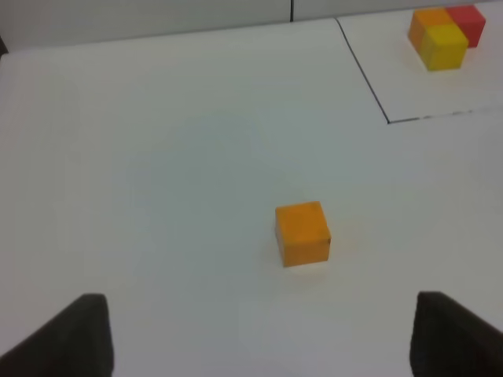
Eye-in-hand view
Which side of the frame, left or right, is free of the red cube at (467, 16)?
Left
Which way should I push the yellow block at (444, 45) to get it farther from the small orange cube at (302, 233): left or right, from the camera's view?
Right
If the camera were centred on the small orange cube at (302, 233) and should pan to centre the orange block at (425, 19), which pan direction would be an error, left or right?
Left
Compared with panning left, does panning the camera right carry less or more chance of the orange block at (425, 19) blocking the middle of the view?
More
